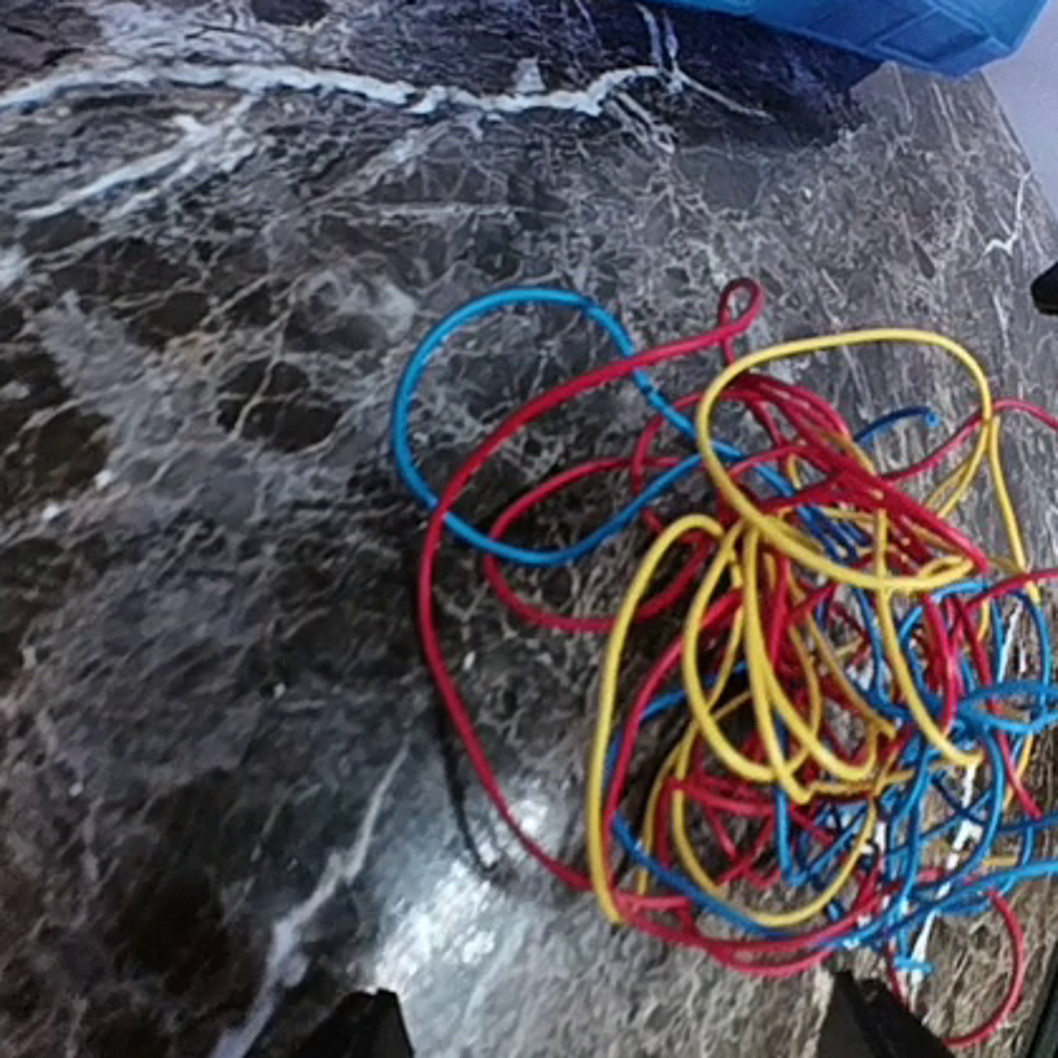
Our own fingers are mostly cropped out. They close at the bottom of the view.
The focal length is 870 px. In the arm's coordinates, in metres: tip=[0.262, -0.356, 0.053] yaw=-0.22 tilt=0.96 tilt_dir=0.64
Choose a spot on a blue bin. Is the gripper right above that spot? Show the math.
Blue bin: pixel (948, 18)
Going straight down, the gripper lands at: (618, 1031)
Gap right in the picture ≈ 0.153 m
Gap up in the picture ≈ 0.281 m
Picture right, in the arm's axes = (cos(yaw), sin(yaw)) = (cos(-0.22), sin(-0.22)) = (0.976, -0.218)
Picture up, in the arm's axes = (-sin(yaw), cos(yaw)) = (0.218, 0.976)
Move = gap right · picture right + gap up · picture up = 0.153 · (0.976, -0.218) + 0.281 · (0.218, 0.976) = (0.211, 0.241) m
Target = tip + move = (0.262, -0.356) + (0.211, 0.241) = (0.473, -0.115) m
Distance to move = √(0.211² + 0.241²) = 0.320 m
Lined up (within 0.02 m)? 0.320 ≥ 0.02, so no
